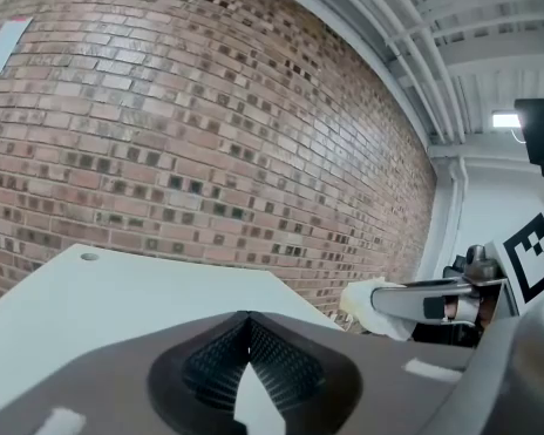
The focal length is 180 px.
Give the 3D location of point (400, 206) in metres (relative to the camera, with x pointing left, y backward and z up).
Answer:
(-1.246, -1.564, 0.109)

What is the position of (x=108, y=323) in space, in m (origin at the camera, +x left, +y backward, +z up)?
(0.282, -0.201, -0.188)

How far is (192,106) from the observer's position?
55.3cm

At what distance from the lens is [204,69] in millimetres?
548

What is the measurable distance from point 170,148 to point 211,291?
50.4cm

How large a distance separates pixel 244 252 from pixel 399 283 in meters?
2.175

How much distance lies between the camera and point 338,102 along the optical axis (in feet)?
3.106

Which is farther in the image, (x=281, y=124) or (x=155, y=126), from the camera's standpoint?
(x=281, y=124)

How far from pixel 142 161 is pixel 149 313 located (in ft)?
1.613

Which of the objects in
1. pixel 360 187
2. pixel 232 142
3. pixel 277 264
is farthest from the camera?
pixel 360 187

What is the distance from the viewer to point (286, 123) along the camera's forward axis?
30.55 inches

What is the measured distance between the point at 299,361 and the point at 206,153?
2.212 ft

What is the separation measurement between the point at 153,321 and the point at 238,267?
477 millimetres

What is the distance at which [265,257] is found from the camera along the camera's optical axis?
81.1 cm

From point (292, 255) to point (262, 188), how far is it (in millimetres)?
379

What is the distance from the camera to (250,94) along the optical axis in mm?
664

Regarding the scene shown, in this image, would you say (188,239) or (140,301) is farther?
(188,239)

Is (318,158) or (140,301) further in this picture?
(318,158)

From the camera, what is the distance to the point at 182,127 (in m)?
0.548

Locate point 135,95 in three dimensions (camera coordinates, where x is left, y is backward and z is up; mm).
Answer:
(459, -438, 441)

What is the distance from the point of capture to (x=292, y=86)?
0.767 m

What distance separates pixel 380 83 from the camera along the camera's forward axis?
4.014ft

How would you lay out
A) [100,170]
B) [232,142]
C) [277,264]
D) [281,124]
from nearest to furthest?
[100,170] → [232,142] → [281,124] → [277,264]
